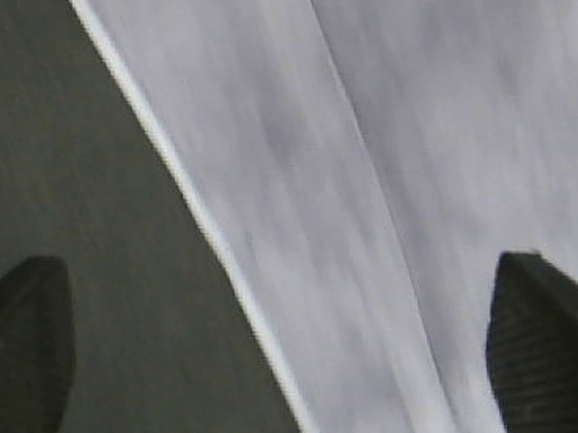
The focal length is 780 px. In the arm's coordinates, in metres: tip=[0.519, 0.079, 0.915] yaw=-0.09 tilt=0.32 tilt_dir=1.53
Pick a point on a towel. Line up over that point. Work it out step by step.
Towel: pixel (487, 18)
Where the gripper would land: (276, 168)
Offset right in the image ≈ 0.078 m
Offset up in the image ≈ 0.059 m
Image right, in the arm's axes = (cos(yaw), sin(yaw)) = (cos(-0.09), sin(-0.09)) = (0.996, -0.090)
Image up, in the arm's axes = (-sin(yaw), cos(yaw)) = (0.090, 0.996)
Move = offset right × image right + offset up × image up = 0.078 × (0.996, -0.090) + 0.059 × (0.090, 0.996) = (0.083, 0.052) m
Goal = tip + move = (0.519, 0.079) + (0.083, 0.052) = (0.602, 0.131) m
Distance to move = √(0.083² + 0.052²) = 0.098 m
Lined up before the move (within 0.02 m)? 0.098 ≥ 0.02, so no
